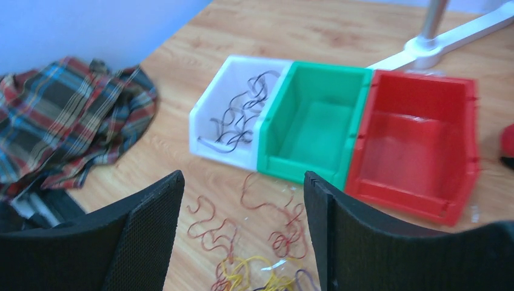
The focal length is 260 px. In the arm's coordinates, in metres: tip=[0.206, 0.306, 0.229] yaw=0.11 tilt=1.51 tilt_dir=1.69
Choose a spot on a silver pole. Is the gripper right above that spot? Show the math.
Silver pole: pixel (427, 36)
Going straight down, the gripper lands at: (288, 264)
Error right in the picture ≈ 0.259 m
Error up in the picture ≈ 0.321 m
Picture right, in the arm's axes = (cos(yaw), sin(yaw)) = (cos(0.11), sin(0.11)) = (0.994, 0.110)
Picture up, in the arm's axes = (-sin(yaw), cos(yaw)) = (-0.110, 0.994)
Move = error right · picture right + error up · picture up = 0.259 · (0.994, 0.110) + 0.321 · (-0.110, 0.994) = (0.222, 0.348) m
Goal = tip + move = (0.206, 0.306) + (0.222, 0.348) = (0.428, 0.654) m
Distance to move = √(0.222² + 0.348²) = 0.413 m
Lined up (within 0.02 m)? 0.413 ≥ 0.02, so no
